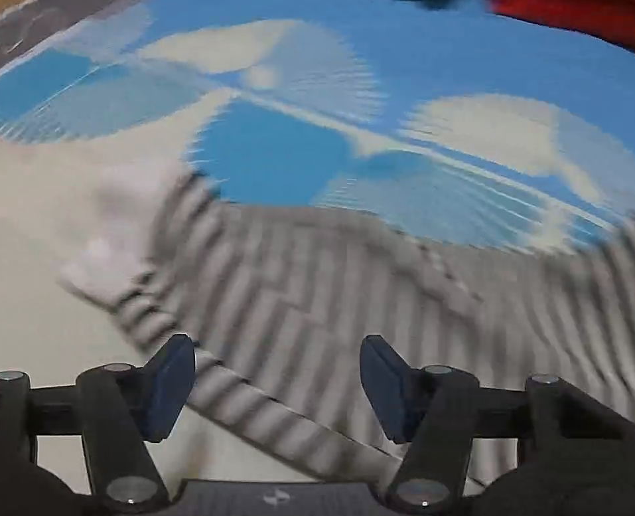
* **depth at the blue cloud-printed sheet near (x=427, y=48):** 55.6cm
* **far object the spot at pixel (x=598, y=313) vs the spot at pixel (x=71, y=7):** The spot at pixel (x=71, y=7)
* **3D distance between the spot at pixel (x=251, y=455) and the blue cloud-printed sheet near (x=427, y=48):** 50.7cm
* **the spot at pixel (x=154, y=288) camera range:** 28.5cm
